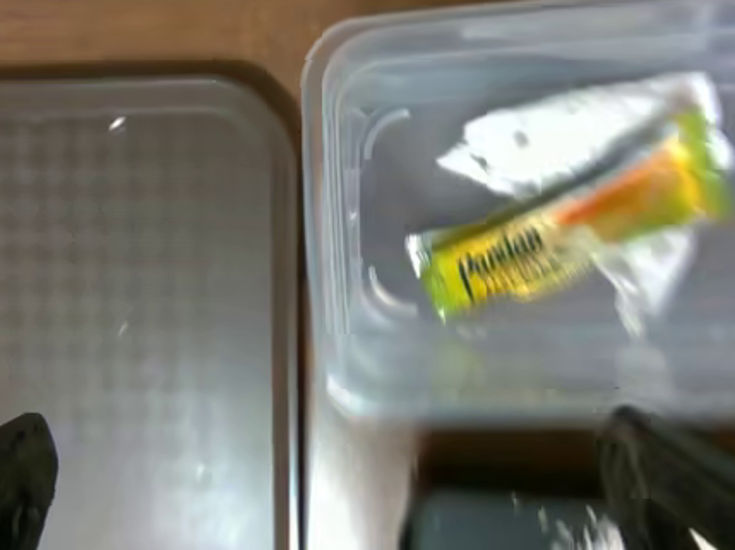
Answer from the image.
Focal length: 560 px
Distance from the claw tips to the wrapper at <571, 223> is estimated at twenty centimetres.
